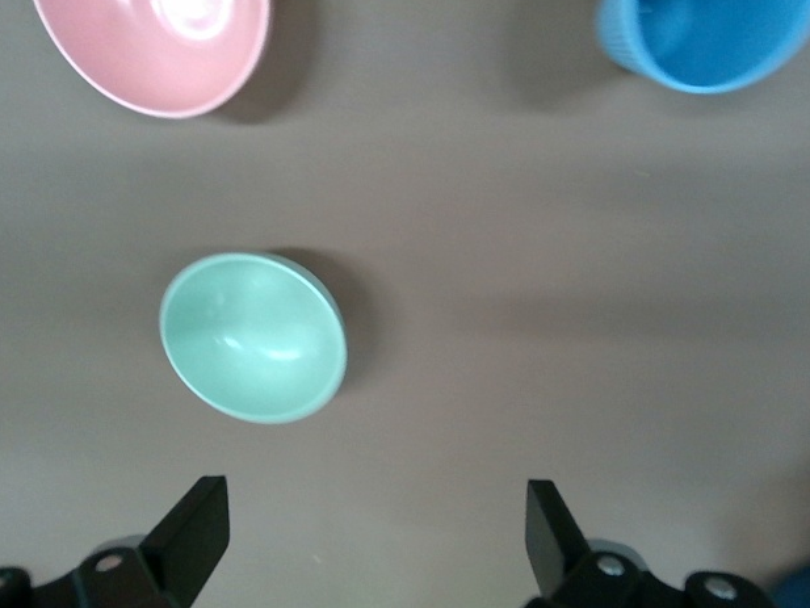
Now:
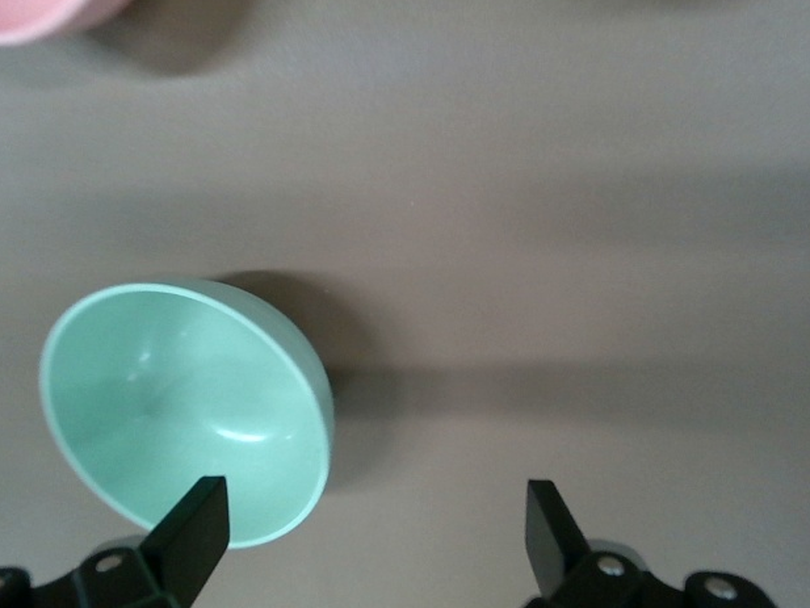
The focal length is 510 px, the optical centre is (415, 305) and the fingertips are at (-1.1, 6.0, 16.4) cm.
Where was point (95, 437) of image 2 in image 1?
[184, 342]
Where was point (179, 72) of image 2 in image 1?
[252, 122]
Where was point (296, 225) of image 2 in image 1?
[324, 219]
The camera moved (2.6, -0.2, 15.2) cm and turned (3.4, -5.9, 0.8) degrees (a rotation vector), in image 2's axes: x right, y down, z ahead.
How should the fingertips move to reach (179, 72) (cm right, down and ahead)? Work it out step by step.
Match in image 1: (252, 122)
Lens distortion: small
Corrected for the turn = (252, 122) rotated by (-3.4, 5.9, -0.8) degrees = (309, 162)
Shift in x = 309 - 179 = 130 px
Pixels from centre = 309 - 415 = -106 px
Depth = (focal length · move right - pixels from centre · move ahead) / shift = (510 · 2.6 - (-106) · 15.2) / 130 = (1326 - (-1611.2)) / 130 = 2937.2 / 130 = 22.6 cm
Right of the camera ≈ -10.6 cm
Down from the camera ≈ -10.4 cm
Offset = (right, down, depth) - fingertips = (-10.6, -10.4, 22.6) - (-1.1, 6.0, 16.4) = (-9.5, -16.4, 6.2) cm
Between the fingers? no
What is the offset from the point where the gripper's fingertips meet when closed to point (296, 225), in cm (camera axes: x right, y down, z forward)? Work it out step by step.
Match in image 1: (324, 219)
Lens distortion: small
Corrected for the turn = (324, 219) rotated by (-3.4, 5.9, -0.8) degrees = (377, 252)
Shift in x = 377 - 296 = 81 px
Pixels from centre = 377 - 415 = -38 px
Depth = (focal length · move right - pixels from centre · move ahead) / shift = (510 · 2.6 - (-38) · 15.2) / 81 = (1326 - (-577.6)) / 81 = 1903.6 / 81 = 23.5 cm
Right of the camera = (x - centre x) · depth / focal length = (296 - 415) · 23.5 / 510 = -5.5 cm
Down from the camera = (y - centre y) · depth / focal length = (225 - 305) · 23.5 / 510 = -3.7 cm
Offset = (right, down, depth) - fingertips = (-5.5, -3.7, 23.5) - (-1.1, 6.0, 16.4) = (-4.4, -9.7, 7.1) cm
Between the fingers? no
